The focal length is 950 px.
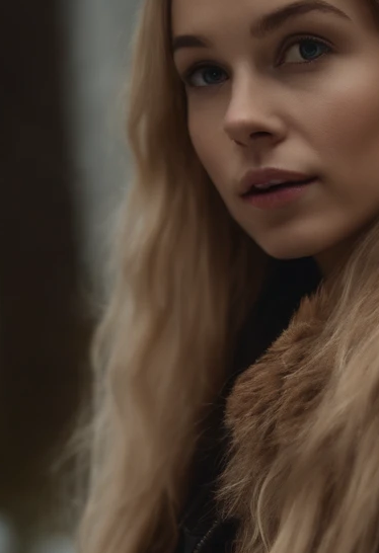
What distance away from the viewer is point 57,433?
4.20m

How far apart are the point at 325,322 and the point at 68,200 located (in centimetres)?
299

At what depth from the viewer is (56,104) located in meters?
4.17

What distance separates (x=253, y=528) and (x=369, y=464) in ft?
0.90

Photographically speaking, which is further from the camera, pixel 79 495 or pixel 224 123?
pixel 79 495

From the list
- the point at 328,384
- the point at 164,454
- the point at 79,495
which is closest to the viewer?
the point at 328,384

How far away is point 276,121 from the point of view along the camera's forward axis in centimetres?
137

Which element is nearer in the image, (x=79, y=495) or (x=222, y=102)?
(x=222, y=102)

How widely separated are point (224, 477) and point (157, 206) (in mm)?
633

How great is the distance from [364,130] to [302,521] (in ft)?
1.82

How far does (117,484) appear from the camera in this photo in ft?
6.01

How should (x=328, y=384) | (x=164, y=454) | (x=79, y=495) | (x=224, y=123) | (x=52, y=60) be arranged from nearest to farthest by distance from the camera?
(x=328, y=384) → (x=224, y=123) → (x=164, y=454) → (x=79, y=495) → (x=52, y=60)

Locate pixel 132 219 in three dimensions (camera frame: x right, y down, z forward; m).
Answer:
(-0.12, -0.12, 1.93)

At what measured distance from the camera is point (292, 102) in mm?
1367

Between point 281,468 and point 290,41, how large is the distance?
61 centimetres

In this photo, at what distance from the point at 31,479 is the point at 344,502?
3237 mm

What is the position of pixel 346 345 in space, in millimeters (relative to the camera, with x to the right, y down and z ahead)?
(203, 90, 1232)

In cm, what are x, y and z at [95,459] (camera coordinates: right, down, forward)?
(-20, 39, 205)

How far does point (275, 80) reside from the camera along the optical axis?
1386 mm

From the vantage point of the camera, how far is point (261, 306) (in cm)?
182

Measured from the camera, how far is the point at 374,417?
3.73 ft

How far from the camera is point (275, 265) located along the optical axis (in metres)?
1.84

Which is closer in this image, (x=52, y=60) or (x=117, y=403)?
(x=117, y=403)
